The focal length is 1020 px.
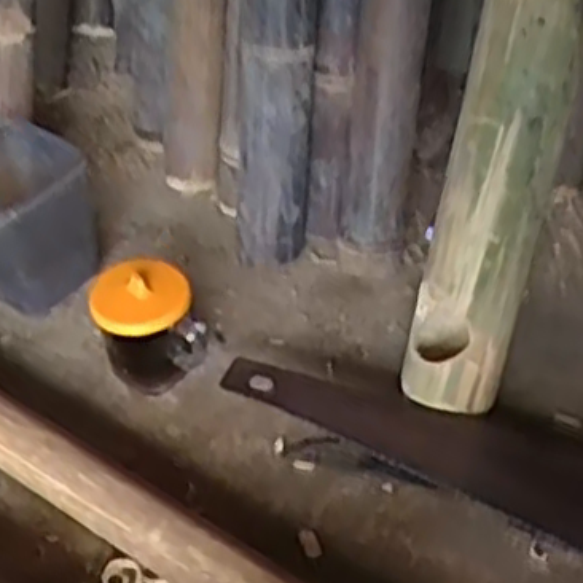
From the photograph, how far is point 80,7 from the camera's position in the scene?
1186 mm

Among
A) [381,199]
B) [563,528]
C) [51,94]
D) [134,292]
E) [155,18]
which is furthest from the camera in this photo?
[51,94]

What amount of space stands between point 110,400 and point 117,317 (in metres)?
0.092

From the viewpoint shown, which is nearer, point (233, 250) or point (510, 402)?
point (510, 402)

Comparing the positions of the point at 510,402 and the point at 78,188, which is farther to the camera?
the point at 78,188

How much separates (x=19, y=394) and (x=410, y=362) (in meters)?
0.327

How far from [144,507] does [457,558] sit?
0.219 m

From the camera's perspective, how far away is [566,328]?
83.5 cm

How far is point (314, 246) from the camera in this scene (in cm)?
93.2

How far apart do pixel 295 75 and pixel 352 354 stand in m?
0.231

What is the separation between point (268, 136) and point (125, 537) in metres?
0.352

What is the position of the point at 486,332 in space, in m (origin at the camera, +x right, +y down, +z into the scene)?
(0.136, 0.029, 0.709)

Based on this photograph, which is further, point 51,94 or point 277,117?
point 51,94

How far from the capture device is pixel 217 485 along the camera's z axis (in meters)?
0.751

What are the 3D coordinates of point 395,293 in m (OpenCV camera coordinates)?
(0.093, 0.003, 0.912)

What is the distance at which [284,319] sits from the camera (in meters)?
0.874

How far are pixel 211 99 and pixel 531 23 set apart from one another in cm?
37.3

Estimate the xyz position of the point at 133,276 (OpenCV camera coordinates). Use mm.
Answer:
(-121, -11, 779)

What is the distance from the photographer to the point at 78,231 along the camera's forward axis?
2.919ft

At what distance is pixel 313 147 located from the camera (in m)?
0.883

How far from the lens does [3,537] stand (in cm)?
73.4

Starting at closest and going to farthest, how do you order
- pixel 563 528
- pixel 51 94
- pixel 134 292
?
pixel 563 528
pixel 134 292
pixel 51 94

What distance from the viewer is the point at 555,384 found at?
80.1cm
